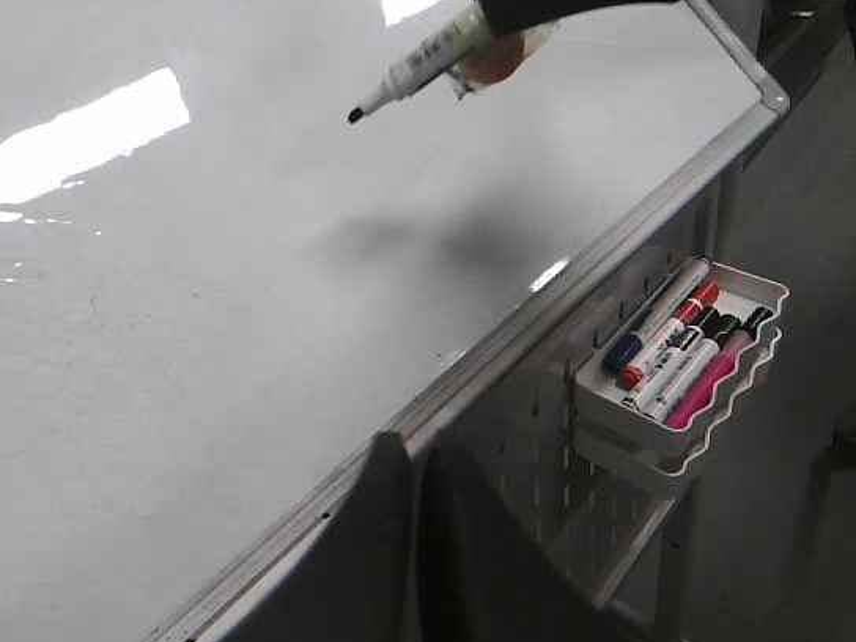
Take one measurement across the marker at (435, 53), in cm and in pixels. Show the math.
True span ~ 6.8 cm
Endpoints: (348, 115), (485, 19)
Apparent span = sqrt((485 - 348)**2 + (115 - 19)**2) = 167 px
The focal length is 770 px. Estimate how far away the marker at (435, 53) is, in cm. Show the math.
Depth = focal length * true span / apparent span = 770 * 6.8 / 167 = 31.4 cm
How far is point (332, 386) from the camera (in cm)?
32.3
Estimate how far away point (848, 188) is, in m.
1.937
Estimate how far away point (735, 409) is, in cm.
58.1
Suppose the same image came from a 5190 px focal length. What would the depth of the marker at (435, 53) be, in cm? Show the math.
Depth = focal length * true span / apparent span = 5190 * 6.8 / 167 = 211.3 cm
